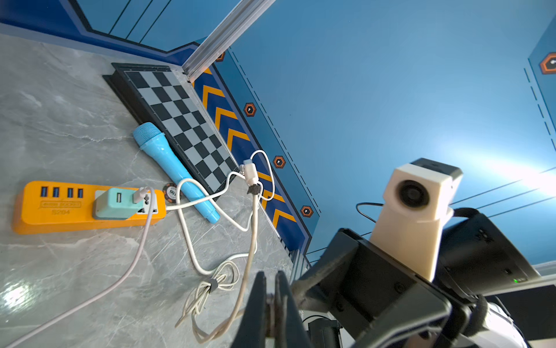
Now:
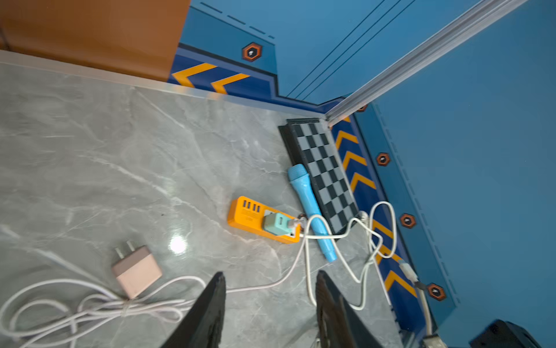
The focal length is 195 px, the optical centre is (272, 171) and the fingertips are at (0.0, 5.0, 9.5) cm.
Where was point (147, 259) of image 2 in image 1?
out of view
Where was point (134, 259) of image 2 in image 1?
out of view
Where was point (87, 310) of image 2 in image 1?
out of view
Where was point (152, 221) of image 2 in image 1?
out of view
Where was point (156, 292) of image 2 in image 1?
out of view
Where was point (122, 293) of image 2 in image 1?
out of view
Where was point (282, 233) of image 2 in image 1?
[131, 213]
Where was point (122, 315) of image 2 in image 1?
out of view
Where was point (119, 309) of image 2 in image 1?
out of view
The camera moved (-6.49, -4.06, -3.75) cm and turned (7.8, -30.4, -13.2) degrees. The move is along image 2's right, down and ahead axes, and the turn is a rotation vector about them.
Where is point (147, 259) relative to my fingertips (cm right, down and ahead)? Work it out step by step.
In image 1: out of view, so can't triangulate
Depth by eye ~ 25.2 cm
Right of the camera ~ -16.1 cm
Down from the camera ~ 10.7 cm
Offset = (right, down, depth) - fingertips = (-16.1, 10.7, 25.2) - (0.0, 5.0, 9.5) = (-16.1, 5.7, 15.7) cm
Between the fingers? no
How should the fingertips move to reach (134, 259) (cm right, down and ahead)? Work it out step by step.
In image 1: out of view, so can't triangulate
Depth by eye ~ 24.4 cm
Right of the camera ~ -17.2 cm
Down from the camera ~ 10.4 cm
Offset = (right, down, depth) - fingertips = (-17.2, 10.4, 24.4) - (0.0, 5.0, 9.5) = (-17.2, 5.4, 14.9) cm
Between the fingers? no
